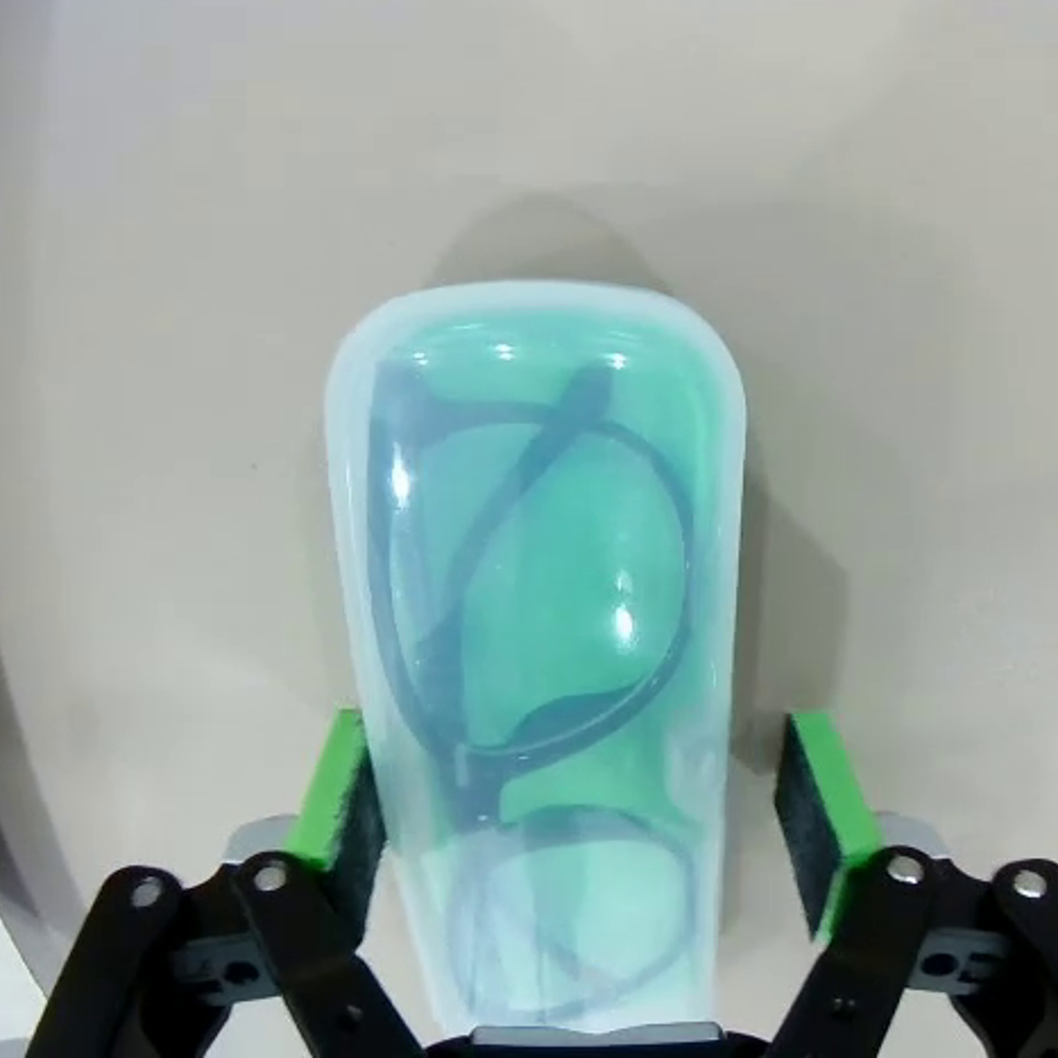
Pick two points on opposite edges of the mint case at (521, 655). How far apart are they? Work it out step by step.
Actual size ≈ 6.1 cm
Endpoints: (354, 660), (732, 649)
Size in the image = √((732 − 354)² + (660 − 649)²) = 378 px
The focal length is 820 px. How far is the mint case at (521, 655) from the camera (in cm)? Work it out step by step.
Depth = focal length × actual size ÷ size in the image = 820 × 6.1 ÷ 378 = 13.2 cm
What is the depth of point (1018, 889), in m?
0.094
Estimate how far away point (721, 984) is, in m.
0.181
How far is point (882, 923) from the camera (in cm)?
9.0
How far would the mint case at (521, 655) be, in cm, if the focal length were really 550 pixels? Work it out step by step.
Depth = focal length × actual size ÷ size in the image = 550 × 6.1 ÷ 378 = 8.9 cm
